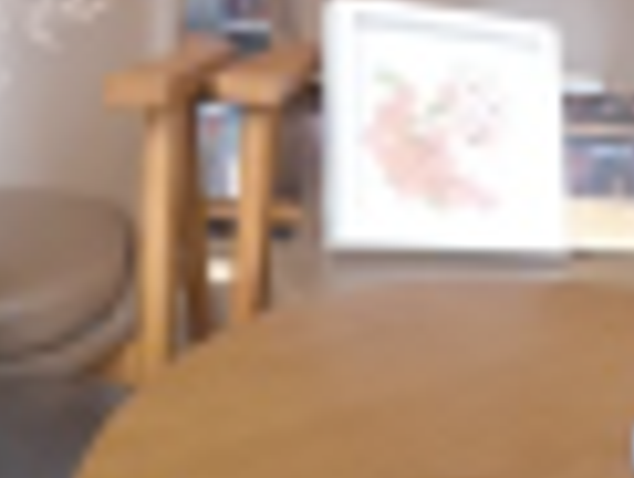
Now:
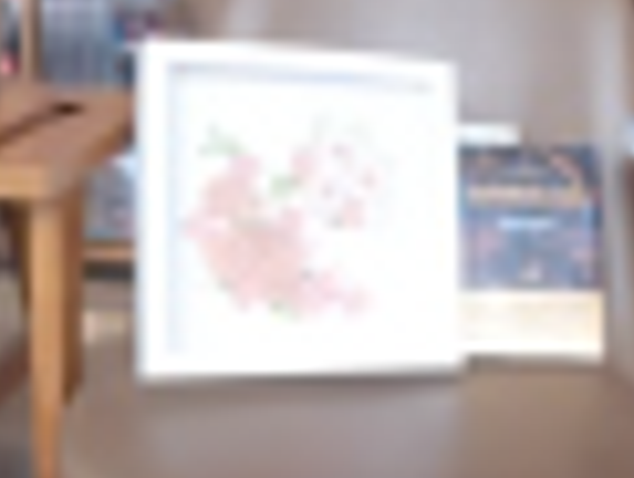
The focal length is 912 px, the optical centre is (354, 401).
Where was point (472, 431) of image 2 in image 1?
[583, 290]
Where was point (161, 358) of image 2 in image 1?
[347, 231]
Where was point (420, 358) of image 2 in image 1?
[537, 246]
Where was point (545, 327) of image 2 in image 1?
[628, 228]
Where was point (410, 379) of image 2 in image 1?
[530, 260]
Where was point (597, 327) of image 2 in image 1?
out of view
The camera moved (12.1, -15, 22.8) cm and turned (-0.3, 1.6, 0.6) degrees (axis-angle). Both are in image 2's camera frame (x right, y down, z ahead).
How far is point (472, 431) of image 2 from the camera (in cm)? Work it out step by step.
In image 1: (583, 290)
Lens distortion: too large to triangulate
Depth ≈ 72.7 cm
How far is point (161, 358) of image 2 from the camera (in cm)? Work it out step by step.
In image 1: (347, 231)
Lens distortion: small
Without the rotation = (347, 231) rotated by (0.3, -1.6, -0.6) degrees = (320, 226)
Parallax in x = 320 - 161 = 159 px
Pixels from centre = 320 - 354 = -34 px
Depth = (focal length × move right - pixels from centre × move ahead) / parallax = (912 × 12.1 - (-34) × 22.8) / 159 = (11035.2 - (-775.2)) / 159 = 11810.4 / 159 = 74.3 cm
